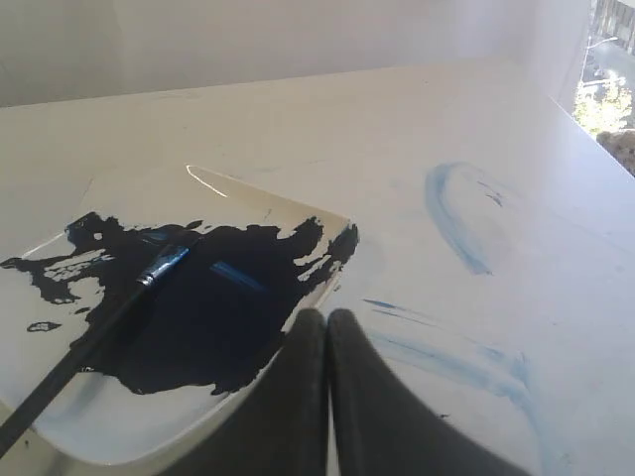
- From the camera, how far is the brush at (93, 331) (cm)?
- Its depth is about 33.0cm.
- Check the distance from my fingertips to the plate at (129, 441). (Unit: cm)
- 20.3cm.
- Sideways adjustment for the brush at (93, 331) (cm)?
- Around 14.8cm left.
